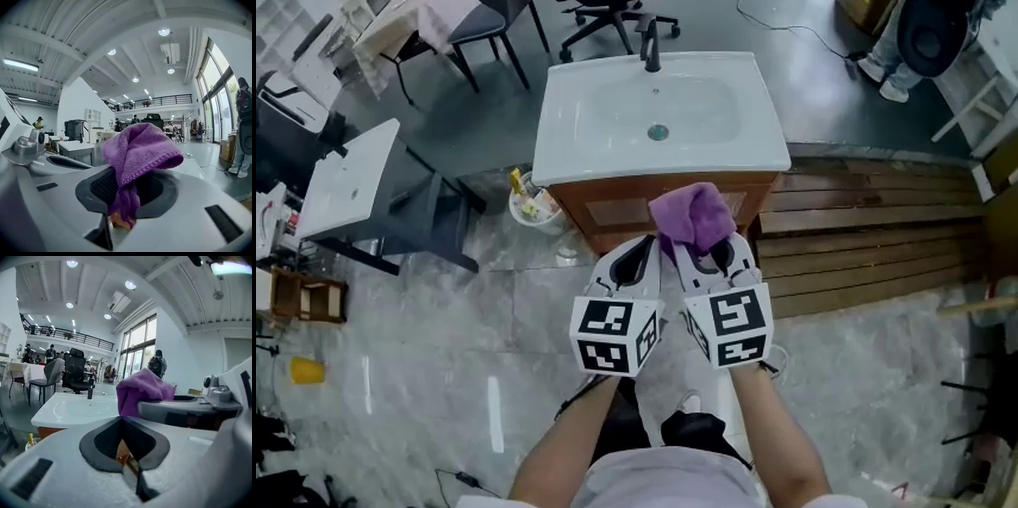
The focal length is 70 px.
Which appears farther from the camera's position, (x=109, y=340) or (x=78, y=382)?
(x=109, y=340)

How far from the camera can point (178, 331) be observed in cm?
200.7

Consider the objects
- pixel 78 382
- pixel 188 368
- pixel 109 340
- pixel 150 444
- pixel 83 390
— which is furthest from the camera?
pixel 109 340

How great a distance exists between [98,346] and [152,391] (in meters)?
6.355

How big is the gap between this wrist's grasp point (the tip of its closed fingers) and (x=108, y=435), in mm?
44

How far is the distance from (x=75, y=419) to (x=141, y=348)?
4.315m

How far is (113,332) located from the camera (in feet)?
18.522

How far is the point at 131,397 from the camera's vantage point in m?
0.112

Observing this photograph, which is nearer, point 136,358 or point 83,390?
point 83,390

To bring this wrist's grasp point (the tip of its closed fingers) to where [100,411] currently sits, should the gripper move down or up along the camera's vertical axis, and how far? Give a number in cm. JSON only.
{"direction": "down", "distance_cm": 13.8}

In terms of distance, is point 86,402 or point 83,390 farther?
point 83,390

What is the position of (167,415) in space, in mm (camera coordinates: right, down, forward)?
(48, 38, 76)

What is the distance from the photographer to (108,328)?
17.662 ft

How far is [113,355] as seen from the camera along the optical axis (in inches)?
230.42

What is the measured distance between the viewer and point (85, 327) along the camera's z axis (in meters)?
4.395

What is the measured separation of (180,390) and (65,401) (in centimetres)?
258.4

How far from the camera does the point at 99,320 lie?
15.471ft

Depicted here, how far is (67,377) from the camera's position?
1.111 metres

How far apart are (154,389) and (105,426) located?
8.0cm

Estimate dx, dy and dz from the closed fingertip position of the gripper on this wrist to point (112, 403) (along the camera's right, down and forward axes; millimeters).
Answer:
(-123, 135, 513)

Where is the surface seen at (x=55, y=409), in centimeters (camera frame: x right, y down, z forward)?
(-38.8, 15.4, 30.0)

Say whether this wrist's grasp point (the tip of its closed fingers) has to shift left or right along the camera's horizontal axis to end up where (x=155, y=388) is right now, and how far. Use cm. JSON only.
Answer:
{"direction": "right", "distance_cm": 4.0}

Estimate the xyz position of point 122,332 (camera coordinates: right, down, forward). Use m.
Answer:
(-0.271, -4.123, 5.434)

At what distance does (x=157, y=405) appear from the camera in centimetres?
8.5

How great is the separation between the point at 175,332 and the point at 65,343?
249.05 inches

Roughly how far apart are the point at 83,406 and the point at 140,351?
13.808 ft

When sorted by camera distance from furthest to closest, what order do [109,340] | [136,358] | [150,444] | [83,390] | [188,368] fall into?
[109,340]
[136,358]
[188,368]
[83,390]
[150,444]
